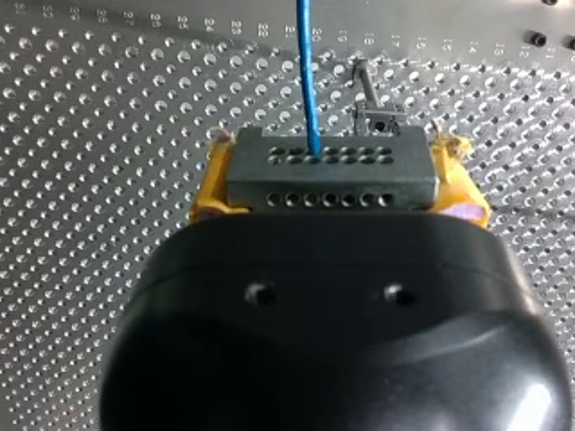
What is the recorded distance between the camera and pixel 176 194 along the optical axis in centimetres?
48.2

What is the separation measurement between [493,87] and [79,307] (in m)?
0.440

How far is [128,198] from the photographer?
487 millimetres

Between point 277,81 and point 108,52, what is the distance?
132 millimetres

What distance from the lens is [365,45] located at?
411 mm

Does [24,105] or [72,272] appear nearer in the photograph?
[24,105]

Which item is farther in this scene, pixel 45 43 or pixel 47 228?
pixel 47 228

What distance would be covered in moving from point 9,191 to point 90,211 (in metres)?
0.070

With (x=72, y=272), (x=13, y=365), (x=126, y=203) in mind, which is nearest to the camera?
(x=126, y=203)

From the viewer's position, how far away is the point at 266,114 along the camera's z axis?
0.442 metres

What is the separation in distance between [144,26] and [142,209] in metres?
0.160

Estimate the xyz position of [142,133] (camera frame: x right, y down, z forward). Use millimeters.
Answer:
(-120, -68, 455)

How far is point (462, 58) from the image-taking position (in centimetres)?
41.2

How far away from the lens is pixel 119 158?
18.43 inches

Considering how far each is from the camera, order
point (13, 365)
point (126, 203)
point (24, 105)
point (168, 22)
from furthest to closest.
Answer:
1. point (13, 365)
2. point (126, 203)
3. point (24, 105)
4. point (168, 22)

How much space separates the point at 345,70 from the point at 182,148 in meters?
0.151

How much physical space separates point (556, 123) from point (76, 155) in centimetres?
40.1

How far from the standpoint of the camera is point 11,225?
19.98 inches

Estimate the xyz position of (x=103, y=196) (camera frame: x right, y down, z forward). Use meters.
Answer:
(-0.163, -0.017, 0.487)

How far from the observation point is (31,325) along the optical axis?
56.7cm

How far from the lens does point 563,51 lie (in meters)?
0.406

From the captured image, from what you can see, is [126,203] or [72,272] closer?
[126,203]

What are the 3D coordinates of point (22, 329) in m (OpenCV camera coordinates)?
(-0.274, 0.118, 0.571)
